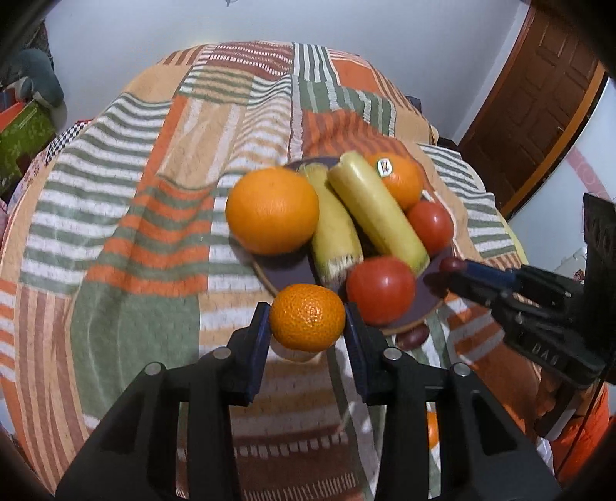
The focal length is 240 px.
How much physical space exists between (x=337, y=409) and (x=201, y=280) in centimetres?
12.6

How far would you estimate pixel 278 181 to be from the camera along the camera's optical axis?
5.75 inches

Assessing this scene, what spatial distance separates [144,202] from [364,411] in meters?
0.23

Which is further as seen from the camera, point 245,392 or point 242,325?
point 242,325

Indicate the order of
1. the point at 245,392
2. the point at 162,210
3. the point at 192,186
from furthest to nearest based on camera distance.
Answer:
the point at 192,186 → the point at 162,210 → the point at 245,392

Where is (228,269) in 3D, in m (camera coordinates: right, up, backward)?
(-0.058, -0.015, -0.162)

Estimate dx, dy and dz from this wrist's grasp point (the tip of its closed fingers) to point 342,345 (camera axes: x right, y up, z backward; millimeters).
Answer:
(23, -31, -20)

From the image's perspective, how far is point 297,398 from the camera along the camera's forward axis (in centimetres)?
12.5

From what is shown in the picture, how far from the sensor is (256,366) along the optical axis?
0.08 meters

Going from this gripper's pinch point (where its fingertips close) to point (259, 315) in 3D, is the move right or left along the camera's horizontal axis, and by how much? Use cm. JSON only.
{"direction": "left", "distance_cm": 2.3}

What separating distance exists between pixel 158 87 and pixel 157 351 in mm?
377

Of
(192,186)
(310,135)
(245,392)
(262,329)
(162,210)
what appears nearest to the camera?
(245,392)

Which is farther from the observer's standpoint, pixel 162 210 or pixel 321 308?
pixel 162 210

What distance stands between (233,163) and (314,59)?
437mm

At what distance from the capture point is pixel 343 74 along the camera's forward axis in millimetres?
428

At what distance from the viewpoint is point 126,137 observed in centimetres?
20.7

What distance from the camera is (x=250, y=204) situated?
137 mm

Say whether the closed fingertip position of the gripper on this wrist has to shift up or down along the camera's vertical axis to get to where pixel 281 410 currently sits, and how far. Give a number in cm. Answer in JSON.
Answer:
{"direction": "down", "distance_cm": 6.3}

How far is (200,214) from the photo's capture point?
182mm

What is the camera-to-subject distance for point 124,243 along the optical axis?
14.1 cm

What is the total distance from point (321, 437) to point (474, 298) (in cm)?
13.7

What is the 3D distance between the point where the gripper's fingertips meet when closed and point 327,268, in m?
0.04

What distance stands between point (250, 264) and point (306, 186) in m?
0.07

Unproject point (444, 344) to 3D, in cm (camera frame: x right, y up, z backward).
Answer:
(11.1, -7.9, -16.0)

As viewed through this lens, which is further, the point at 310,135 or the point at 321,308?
the point at 310,135

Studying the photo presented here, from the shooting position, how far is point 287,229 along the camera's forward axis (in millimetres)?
143

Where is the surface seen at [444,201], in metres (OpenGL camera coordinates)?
(0.171, 0.059, -0.262)
